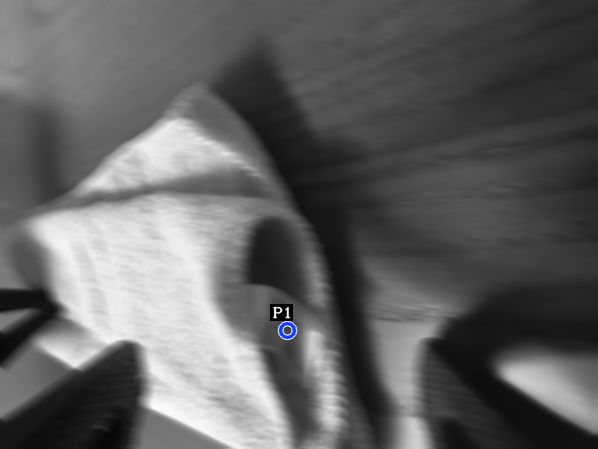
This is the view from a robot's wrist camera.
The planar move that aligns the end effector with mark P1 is 0.3 cm right and 0.0 cm up.
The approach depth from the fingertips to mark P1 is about 1.5 cm.
